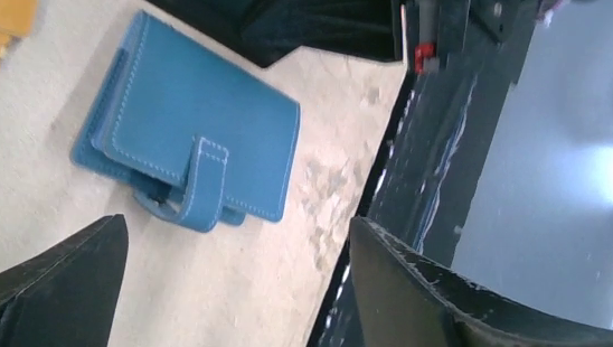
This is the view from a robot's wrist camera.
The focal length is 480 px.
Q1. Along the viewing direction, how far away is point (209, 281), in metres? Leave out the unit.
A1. 0.270

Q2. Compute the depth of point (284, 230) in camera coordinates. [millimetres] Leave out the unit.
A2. 302

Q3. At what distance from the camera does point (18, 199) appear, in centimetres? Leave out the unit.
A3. 19.9

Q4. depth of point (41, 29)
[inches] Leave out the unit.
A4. 7.7

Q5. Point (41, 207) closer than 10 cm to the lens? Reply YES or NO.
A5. NO

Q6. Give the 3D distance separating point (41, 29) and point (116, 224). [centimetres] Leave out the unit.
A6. 11.7

